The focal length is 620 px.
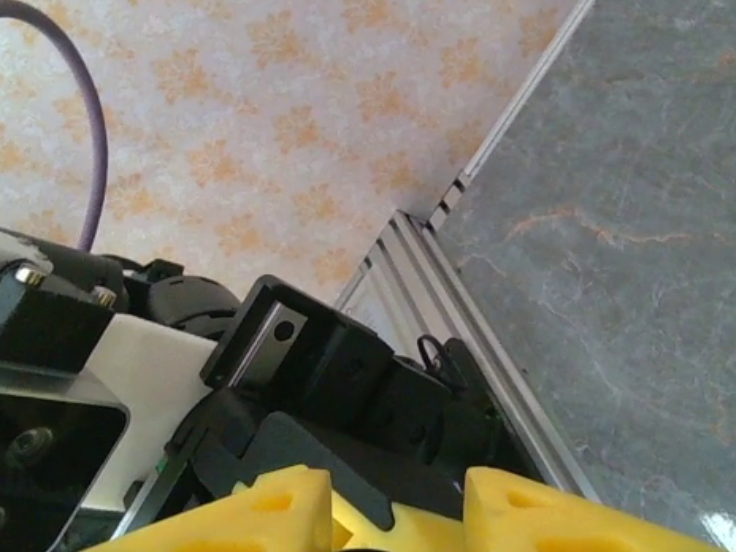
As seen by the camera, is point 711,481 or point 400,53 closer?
point 711,481

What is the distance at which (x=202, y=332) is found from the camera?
8.26 inches

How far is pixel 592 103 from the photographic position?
0.518m

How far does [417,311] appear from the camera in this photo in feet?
2.126

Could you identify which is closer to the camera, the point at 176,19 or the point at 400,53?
the point at 176,19

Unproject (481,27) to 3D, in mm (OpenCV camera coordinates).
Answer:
(119, -260, 637)

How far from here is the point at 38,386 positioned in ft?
0.406

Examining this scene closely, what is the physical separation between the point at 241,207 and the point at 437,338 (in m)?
0.261

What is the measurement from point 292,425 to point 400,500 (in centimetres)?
3.0

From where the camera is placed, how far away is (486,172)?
0.618 meters

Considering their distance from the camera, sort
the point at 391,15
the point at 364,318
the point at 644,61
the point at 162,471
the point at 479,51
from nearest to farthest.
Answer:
the point at 162,471 → the point at 644,61 → the point at 391,15 → the point at 479,51 → the point at 364,318

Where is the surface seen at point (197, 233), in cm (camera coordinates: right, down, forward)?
(-18.8, -4.7, 69.4)

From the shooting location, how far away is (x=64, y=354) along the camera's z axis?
13.3 centimetres

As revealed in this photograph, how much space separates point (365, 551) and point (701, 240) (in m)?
0.378

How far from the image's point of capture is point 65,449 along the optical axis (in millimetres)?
131

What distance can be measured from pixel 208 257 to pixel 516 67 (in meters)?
0.406

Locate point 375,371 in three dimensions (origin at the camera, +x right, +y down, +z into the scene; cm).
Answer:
(0.2, 2.8, 18.4)

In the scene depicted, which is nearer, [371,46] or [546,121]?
[546,121]

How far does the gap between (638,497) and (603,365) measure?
0.092 metres

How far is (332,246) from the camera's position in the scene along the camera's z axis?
29.64 inches

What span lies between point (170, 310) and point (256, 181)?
1.545 ft

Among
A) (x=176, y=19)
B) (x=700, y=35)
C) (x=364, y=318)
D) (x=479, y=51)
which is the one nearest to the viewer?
(x=700, y=35)

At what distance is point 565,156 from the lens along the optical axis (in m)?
0.529
